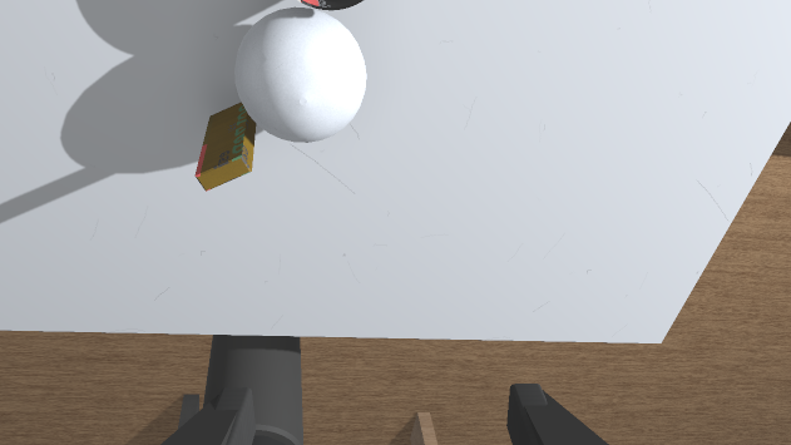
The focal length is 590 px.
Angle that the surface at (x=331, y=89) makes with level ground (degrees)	25
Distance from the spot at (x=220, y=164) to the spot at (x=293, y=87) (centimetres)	5.2
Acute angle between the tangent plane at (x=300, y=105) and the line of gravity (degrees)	84
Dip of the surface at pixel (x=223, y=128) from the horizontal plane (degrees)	90
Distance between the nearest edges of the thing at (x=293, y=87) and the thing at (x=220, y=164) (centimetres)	0.5
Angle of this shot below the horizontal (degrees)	56
